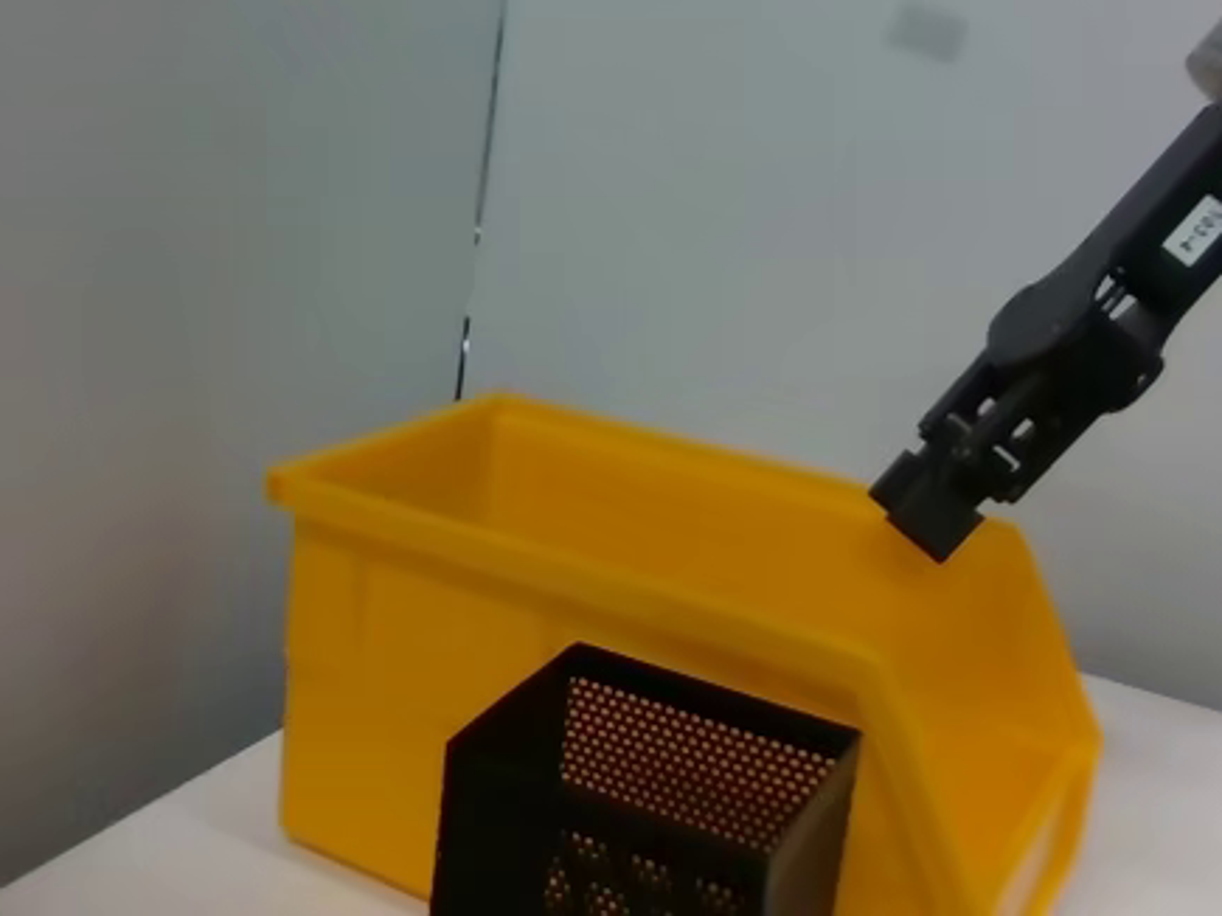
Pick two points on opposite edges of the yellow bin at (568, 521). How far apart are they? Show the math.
Actual size ≈ 23.2 cm
Edge pixels: (291, 638), (1077, 674)
Apparent size = √((1077 − 291)² + (674 − 638)²) = 787 px
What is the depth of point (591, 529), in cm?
58.4
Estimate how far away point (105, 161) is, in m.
0.56
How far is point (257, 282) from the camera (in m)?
0.66
